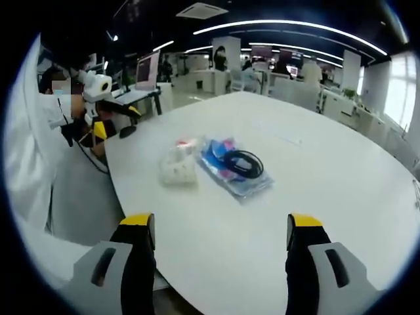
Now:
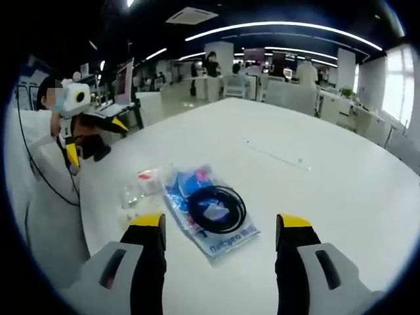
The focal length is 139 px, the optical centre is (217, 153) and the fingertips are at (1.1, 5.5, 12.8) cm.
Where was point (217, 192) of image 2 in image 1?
[242, 154]
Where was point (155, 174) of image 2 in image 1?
[192, 141]
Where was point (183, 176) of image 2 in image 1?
[216, 143]
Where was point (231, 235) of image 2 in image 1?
[254, 182]
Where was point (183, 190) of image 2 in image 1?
[216, 153]
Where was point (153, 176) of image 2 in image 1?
[191, 142]
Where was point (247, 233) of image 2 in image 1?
[266, 181]
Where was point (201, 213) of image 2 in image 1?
[233, 166]
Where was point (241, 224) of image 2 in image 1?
[260, 175]
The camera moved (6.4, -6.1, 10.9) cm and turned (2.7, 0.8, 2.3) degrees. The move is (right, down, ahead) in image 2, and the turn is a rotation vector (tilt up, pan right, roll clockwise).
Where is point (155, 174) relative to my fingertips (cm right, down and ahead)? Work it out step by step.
Match in image 1: (192, 141)
Lens distortion: too large to triangulate
Estimated depth ≈ 29.9 cm
Right of the camera ≈ -14.4 cm
Down from the camera ≈ 4.7 cm
From the fingertips = (right, down, depth) - fingertips = (-14.4, 4.7, 29.9) - (1.1, 5.5, 12.8) = (-15.5, -0.8, 17.1) cm
Would closing now pinch that exact spot? no
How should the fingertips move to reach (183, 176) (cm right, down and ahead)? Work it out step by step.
Match in image 1: (216, 143)
Lens distortion: small
With the camera's turn undone = (216, 143) rotated by (-2.7, -0.8, -2.3) degrees = (214, 150)
Disparity in x = 214 - 183 = 31 px
Pixels from centre = 214 - 217 = -3 px
Depth = (focal length · move right - pixels from centre · move ahead) / disparity = (139 · 6.4 - (-3) · 10.9) / 31 = (889.6 - (-32.7)) / 31 = 922.3 / 31 = 29.8 cm
Right of the camera ≈ -7.4 cm
Down from the camera ≈ 5.1 cm
From the fingertips = (right, down, depth) - fingertips = (-7.4, 5.1, 29.8) - (1.1, 5.5, 12.8) = (-8.5, -0.4, 17.0) cm
Would closing now pinch that exact spot? no
